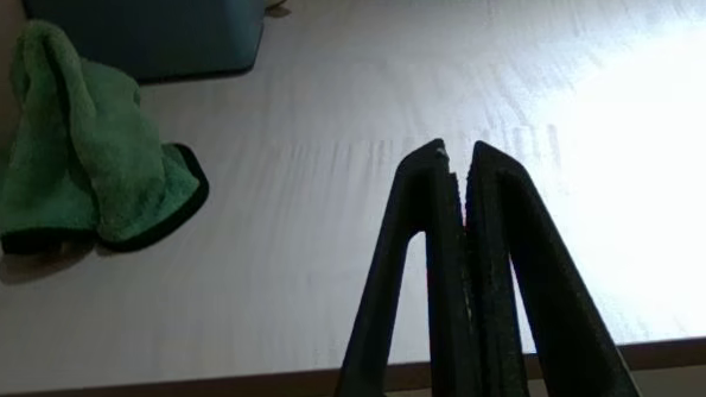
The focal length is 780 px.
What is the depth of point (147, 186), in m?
0.457
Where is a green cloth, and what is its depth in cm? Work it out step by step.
Pixel: (88, 180)
Endpoints: (15, 134), (205, 194)
Size in pixels = √((205 − 15)² + (194 − 134)²) = 199 px
Physical size ≈ 11.4 cm
Distance from the camera = focal length × physical size / size in pixels = 780 × 11.4 / 199 = 44.7 cm
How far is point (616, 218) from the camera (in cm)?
43.6
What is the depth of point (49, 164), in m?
0.447
